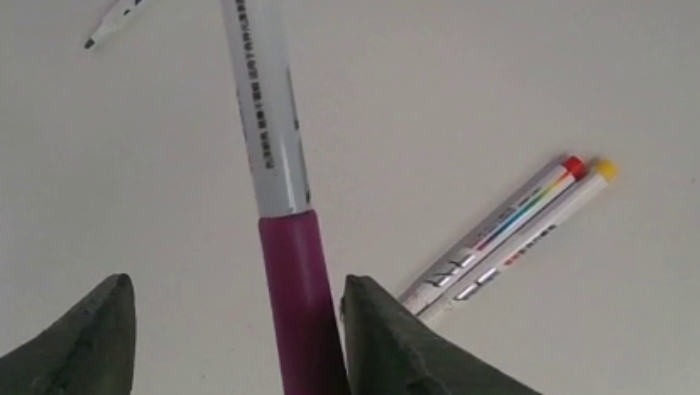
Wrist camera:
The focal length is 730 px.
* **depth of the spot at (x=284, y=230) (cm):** 12.8
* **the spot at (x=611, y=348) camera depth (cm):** 36.1
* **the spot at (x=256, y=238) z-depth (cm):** 39.5
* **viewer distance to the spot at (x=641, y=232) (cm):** 36.4
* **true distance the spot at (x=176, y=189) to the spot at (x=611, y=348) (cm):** 23.7
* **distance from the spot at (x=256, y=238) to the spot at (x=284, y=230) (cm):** 27.0
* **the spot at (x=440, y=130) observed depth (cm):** 38.3
